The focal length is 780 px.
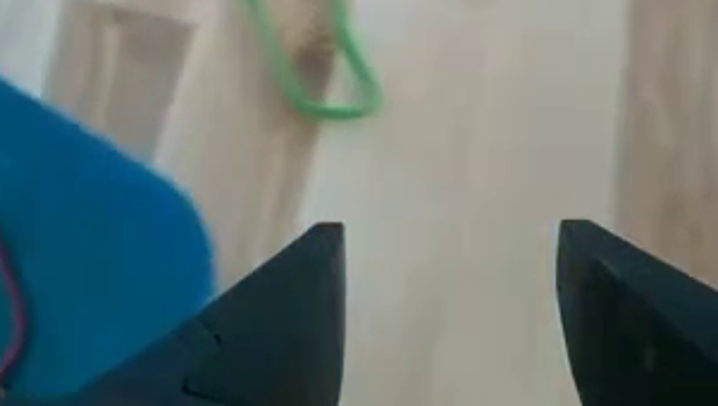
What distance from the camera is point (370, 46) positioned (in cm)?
23.2

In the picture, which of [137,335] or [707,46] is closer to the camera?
[137,335]

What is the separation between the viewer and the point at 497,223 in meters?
0.219

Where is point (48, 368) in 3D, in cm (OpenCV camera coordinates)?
(-7.7, 4.1, 20.0)

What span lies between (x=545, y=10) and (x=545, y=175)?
55 mm

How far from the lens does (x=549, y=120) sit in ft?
0.749

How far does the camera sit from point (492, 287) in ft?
0.703

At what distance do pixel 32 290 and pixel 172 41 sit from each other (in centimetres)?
7.9

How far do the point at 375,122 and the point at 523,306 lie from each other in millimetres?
66

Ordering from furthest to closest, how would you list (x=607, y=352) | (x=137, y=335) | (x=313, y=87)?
(x=313, y=87), (x=137, y=335), (x=607, y=352)

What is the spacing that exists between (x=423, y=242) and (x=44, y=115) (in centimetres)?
11.2

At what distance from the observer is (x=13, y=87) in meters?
0.221

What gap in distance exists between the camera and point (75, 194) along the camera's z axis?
0.699ft

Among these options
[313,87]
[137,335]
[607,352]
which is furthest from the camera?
[313,87]

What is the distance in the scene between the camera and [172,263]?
0.690 feet

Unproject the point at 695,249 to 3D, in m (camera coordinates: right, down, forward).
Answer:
(0.097, 0.013, 0.220)

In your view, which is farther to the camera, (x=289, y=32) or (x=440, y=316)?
(x=289, y=32)

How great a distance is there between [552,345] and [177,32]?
0.459 ft

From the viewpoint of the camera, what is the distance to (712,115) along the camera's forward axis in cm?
23.2

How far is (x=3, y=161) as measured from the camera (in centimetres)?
21.4

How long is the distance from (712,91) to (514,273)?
88 millimetres

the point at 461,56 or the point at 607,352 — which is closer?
the point at 607,352

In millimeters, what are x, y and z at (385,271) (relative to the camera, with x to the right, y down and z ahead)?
(7, 18, 214)
